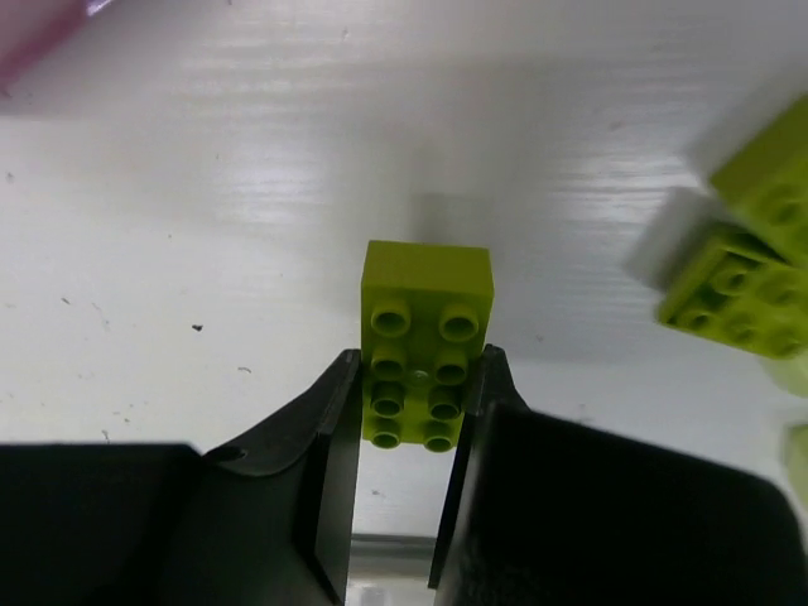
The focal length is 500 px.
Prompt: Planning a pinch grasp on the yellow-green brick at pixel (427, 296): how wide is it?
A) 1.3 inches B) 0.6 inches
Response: A

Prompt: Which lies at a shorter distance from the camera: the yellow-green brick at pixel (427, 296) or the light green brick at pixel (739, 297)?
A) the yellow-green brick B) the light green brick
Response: A

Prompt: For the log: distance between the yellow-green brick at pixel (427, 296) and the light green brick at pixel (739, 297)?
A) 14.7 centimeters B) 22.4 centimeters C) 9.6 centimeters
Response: C

